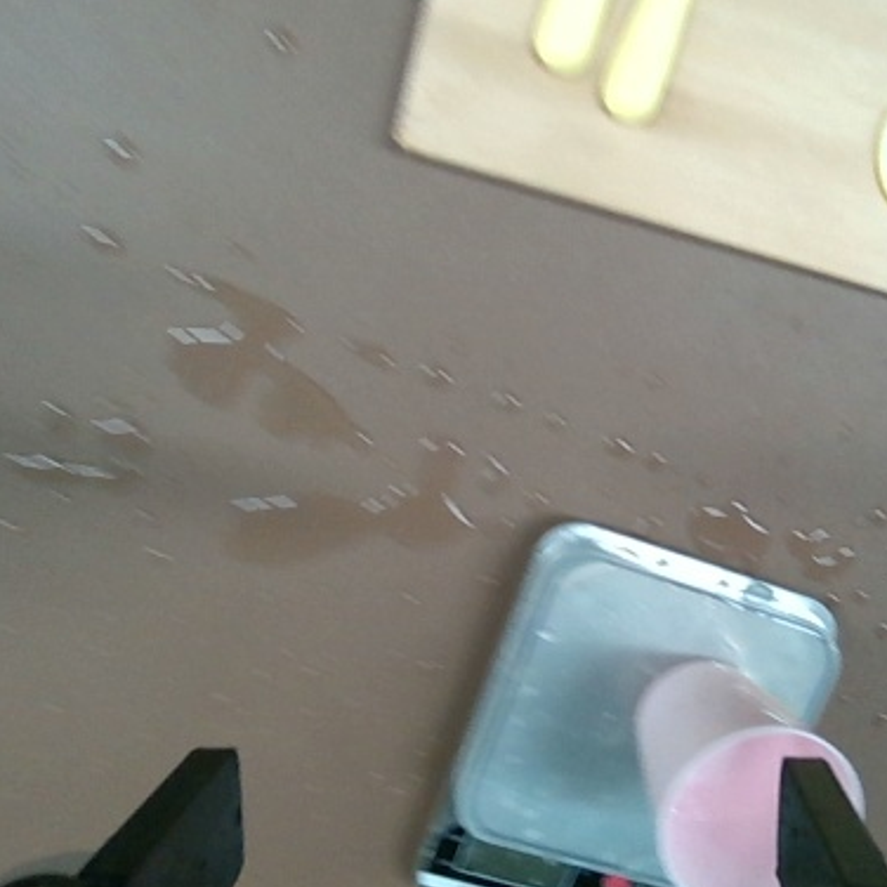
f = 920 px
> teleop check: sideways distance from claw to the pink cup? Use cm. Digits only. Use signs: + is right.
+6
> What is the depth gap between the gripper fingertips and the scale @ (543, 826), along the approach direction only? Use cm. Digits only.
24
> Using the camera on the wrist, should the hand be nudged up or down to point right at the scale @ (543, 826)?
down
